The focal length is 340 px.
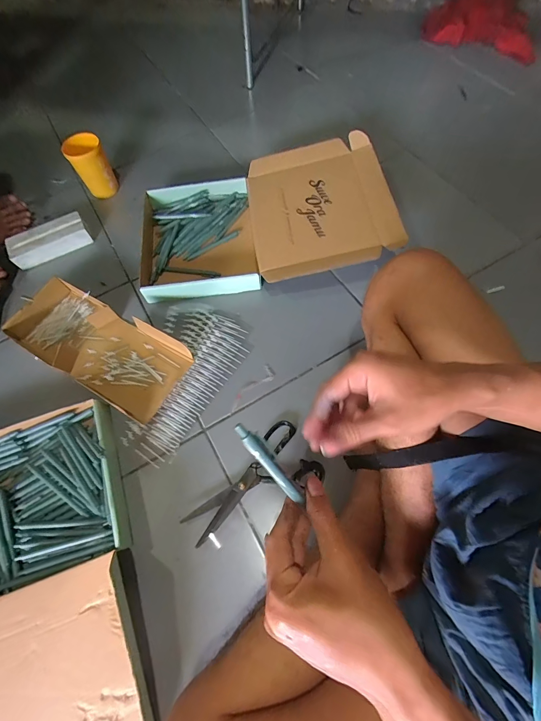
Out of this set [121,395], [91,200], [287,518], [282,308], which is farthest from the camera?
[91,200]

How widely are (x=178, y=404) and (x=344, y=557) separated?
0.467 meters

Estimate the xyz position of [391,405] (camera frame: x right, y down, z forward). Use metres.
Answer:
(0.100, 0.037, 0.278)

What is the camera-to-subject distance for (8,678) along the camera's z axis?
45.1cm

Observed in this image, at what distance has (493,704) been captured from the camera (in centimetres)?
30.9

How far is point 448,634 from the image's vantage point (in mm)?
357

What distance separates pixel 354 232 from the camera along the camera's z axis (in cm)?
67.9

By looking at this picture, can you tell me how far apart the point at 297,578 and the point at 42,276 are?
0.873 metres

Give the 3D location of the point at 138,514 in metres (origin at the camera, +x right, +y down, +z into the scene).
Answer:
(-0.221, 0.257, 0.561)

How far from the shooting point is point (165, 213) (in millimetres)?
825

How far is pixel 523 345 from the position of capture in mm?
976

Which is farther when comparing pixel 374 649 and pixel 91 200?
pixel 91 200

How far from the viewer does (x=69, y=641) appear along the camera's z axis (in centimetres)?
46.3

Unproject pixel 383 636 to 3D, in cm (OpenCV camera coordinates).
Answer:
(6.8, 16.7, 20.3)

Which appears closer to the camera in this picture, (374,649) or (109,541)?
(374,649)

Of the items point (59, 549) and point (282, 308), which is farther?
point (282, 308)

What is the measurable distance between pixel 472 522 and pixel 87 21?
6.908ft

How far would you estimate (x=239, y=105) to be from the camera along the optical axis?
4.474 ft

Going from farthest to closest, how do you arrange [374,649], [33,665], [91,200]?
[91,200], [33,665], [374,649]

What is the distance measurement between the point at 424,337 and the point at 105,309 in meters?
0.619

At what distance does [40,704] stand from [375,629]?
524 mm

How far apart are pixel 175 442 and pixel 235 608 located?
274mm

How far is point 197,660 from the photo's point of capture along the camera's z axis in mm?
467
